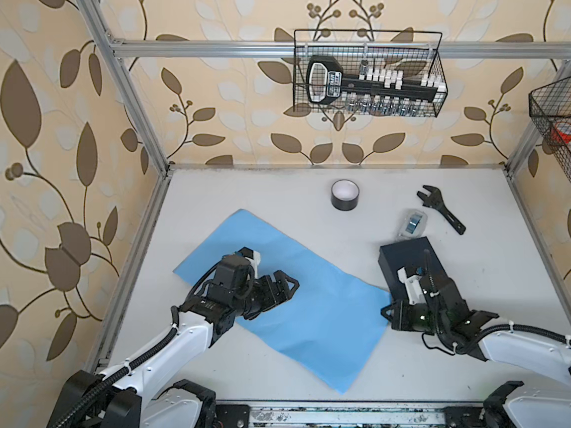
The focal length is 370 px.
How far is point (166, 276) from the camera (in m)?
0.989
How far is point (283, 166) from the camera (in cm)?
123.3
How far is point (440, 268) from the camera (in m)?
0.912
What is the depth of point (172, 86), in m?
1.039
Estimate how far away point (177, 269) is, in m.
1.003
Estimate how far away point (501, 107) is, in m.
1.084
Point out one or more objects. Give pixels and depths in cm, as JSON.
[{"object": "red object in basket", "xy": [561, 134], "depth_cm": 81.4}, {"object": "socket set holder", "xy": [374, 91], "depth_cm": 85.8}, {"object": "black adjustable wrench", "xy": [434, 199], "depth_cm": 112.7}, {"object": "black tape roll", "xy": [344, 192], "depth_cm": 114.5}, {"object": "white tape dispenser", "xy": [413, 225], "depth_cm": 102.1}]
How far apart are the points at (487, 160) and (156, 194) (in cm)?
112.2
